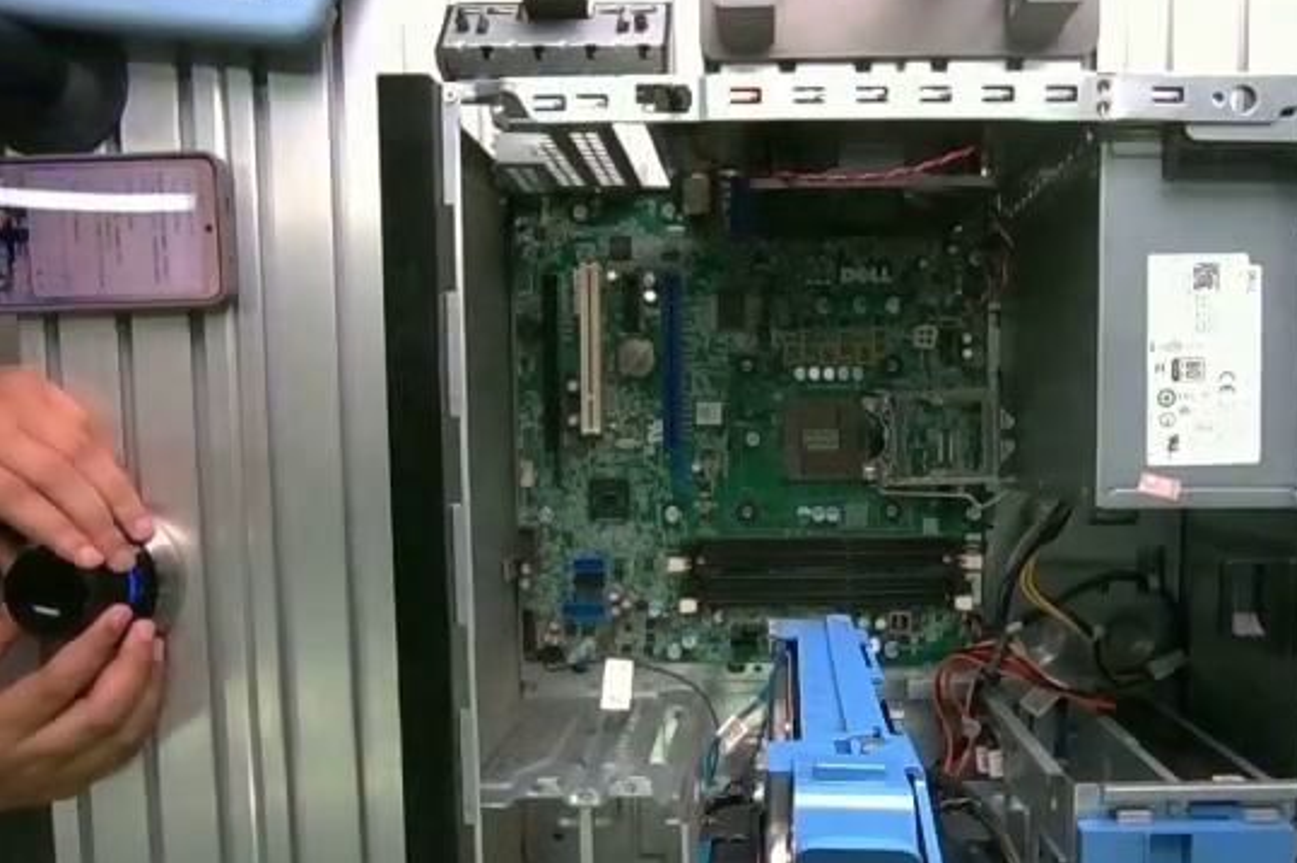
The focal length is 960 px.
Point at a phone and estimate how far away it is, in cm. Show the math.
Pixel: (102, 232)
Edges: (116, 155), (116, 309)
Size in the image = 309 − 155 = 154 px
Real size ≈ 7.9 cm
Distance = focal length × real size ÷ size in the image = 960 × 7.9 ÷ 154 = 49.2 cm
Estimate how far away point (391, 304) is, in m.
0.333
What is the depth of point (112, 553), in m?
0.478
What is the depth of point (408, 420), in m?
0.337
